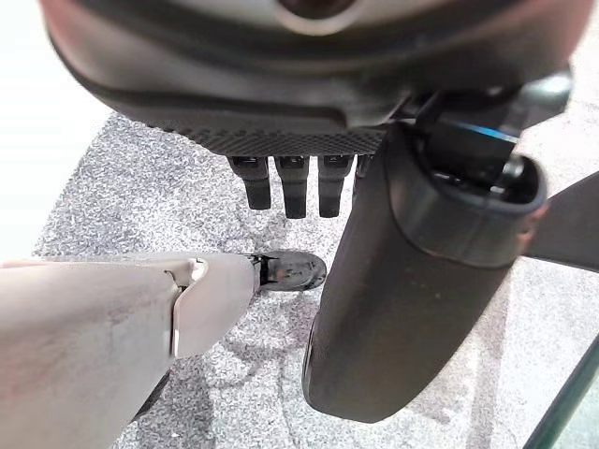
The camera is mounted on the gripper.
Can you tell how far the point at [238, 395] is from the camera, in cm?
That's 46.8 centimeters.
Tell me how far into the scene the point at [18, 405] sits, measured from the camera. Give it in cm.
I'd estimate 7.1 centimeters.
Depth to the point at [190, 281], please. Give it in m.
Its depth is about 0.179 meters.
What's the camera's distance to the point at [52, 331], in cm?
Close to 8.4 centimeters.
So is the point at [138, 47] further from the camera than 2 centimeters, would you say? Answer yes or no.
Yes
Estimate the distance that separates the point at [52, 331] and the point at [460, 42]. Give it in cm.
I get 12.3 centimeters.
